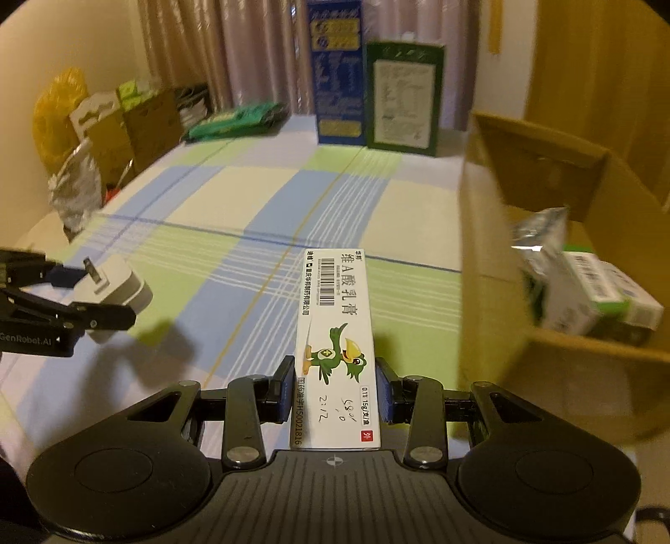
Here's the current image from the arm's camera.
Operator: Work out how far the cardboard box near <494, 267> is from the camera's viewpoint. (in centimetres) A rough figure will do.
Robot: 17 cm or so.
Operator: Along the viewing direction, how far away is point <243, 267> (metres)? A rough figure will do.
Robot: Close to 0.33 m.
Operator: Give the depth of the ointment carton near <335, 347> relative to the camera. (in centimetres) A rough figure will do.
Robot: It's roughly 14 cm from the lens.
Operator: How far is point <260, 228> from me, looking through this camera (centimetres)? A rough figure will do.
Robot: Close to 38 cm.
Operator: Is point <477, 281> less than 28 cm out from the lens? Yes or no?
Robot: yes
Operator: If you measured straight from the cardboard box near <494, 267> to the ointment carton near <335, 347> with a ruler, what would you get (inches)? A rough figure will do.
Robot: Just about 4 in.
